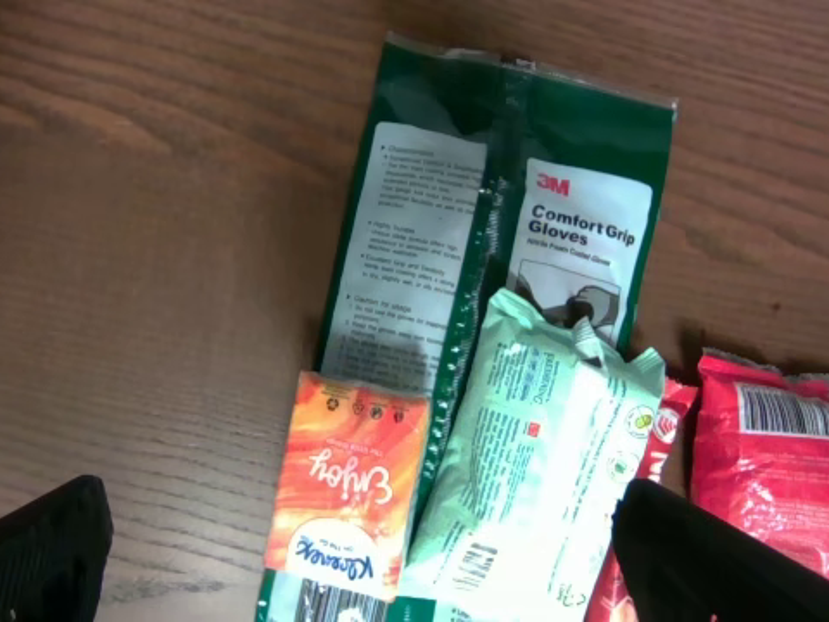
Q: If the orange tissue packet at (348, 481) got shoved toward the pale green wipes packet at (558, 405), would it move to the right from the camera's view?
1: yes
2: no
A: 1
Q: In the camera image, which one lacks the other on its left side: the pale green wipes packet at (558, 405) or the orange tissue packet at (348, 481)?
1: the pale green wipes packet
2: the orange tissue packet
A: 2
